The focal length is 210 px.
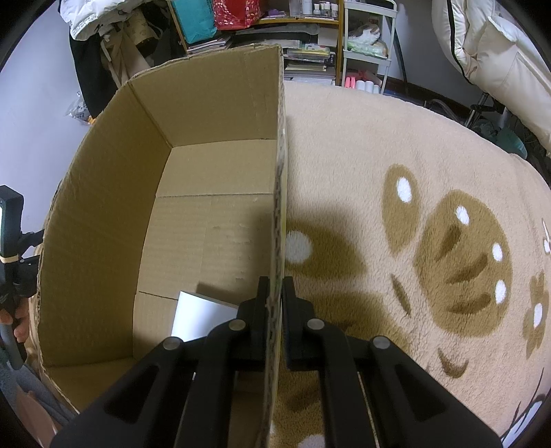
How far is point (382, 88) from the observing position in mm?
688

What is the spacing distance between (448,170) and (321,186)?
172 millimetres

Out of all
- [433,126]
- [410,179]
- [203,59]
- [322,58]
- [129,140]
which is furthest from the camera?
[322,58]

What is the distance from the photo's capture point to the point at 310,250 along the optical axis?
172 mm

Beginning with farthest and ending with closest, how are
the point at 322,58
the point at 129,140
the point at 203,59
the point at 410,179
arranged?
1. the point at 322,58
2. the point at 410,179
3. the point at 129,140
4. the point at 203,59

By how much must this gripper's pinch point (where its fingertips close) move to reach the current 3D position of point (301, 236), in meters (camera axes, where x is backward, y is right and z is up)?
(-0.048, 0.021, 0.030)

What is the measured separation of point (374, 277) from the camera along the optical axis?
157 millimetres

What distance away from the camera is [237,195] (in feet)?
0.639

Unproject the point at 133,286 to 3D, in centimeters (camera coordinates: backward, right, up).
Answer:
(-16.7, -13.9, -5.6)

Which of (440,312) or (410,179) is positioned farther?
(410,179)

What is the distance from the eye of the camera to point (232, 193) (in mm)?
196

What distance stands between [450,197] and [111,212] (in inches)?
13.09

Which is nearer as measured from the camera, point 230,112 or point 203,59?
point 203,59

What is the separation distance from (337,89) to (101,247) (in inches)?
14.34

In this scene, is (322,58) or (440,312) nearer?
(440,312)

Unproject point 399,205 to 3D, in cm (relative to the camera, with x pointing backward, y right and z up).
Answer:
(-17.8, 11.8, 2.2)

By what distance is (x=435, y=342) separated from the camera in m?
0.125

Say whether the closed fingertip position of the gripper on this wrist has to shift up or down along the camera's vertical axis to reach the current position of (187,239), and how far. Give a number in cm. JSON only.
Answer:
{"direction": "up", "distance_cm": 2.7}

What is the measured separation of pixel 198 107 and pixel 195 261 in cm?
14.4

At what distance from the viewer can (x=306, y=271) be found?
16.6 centimetres

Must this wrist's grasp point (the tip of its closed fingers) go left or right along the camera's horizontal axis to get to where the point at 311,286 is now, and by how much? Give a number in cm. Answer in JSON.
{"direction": "right", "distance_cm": 2.7}

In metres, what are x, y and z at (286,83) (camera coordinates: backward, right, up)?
(-0.288, 0.017, 0.236)

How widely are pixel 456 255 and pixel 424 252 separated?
4.1cm

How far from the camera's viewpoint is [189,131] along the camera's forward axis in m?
0.200

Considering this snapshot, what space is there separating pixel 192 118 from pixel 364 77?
38.99 inches

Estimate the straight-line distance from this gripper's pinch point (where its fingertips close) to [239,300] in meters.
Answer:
0.048

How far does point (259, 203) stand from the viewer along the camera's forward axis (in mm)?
190
